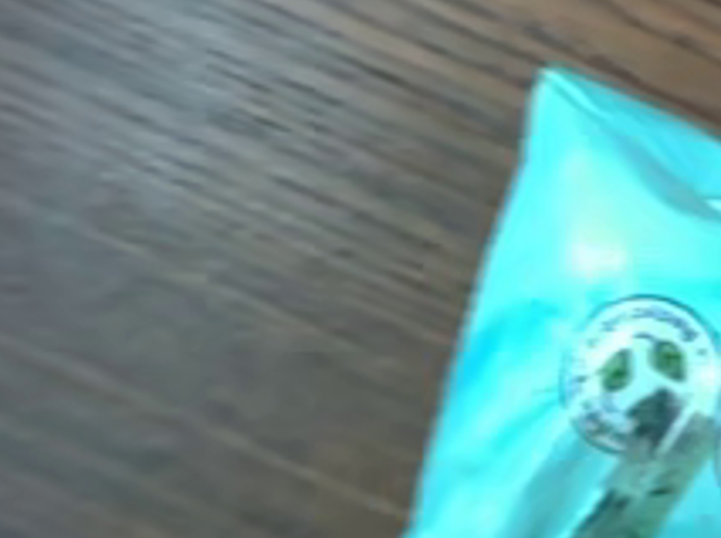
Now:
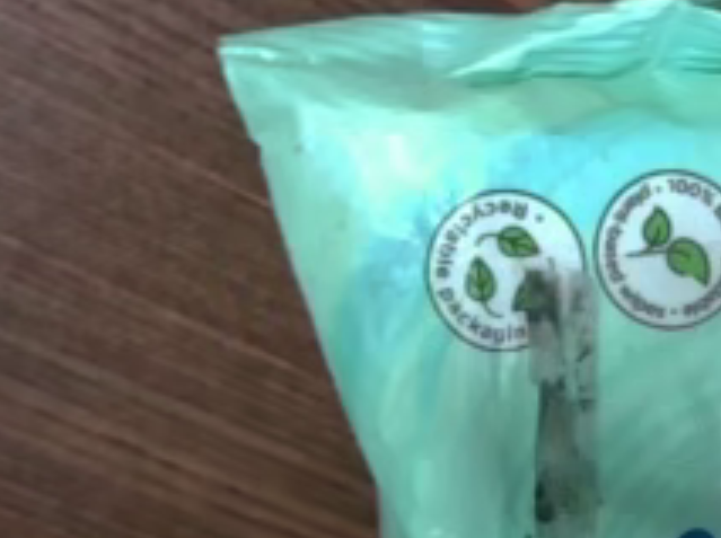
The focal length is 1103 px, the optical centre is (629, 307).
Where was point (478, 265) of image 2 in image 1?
moved
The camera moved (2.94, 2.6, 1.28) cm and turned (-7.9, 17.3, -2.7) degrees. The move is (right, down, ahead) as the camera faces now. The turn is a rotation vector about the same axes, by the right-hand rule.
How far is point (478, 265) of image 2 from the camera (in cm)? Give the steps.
Match in image 1: it moved, so can't triangulate
Depth by eye ≈ 10.1 cm
